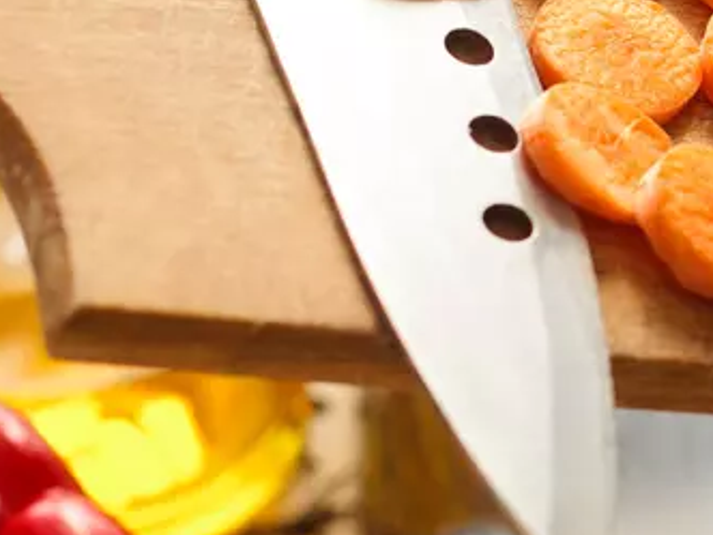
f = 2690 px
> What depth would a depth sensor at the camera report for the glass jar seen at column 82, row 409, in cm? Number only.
57.9
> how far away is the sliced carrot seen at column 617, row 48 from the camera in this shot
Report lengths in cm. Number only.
44.2
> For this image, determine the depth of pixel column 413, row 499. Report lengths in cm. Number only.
59.7
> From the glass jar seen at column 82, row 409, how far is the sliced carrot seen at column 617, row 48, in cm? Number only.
18.8
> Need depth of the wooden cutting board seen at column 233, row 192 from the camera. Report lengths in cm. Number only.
40.8
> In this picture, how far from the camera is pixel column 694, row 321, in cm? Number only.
42.3
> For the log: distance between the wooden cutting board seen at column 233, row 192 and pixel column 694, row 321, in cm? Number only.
7.5
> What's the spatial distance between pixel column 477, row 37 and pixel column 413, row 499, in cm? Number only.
18.2
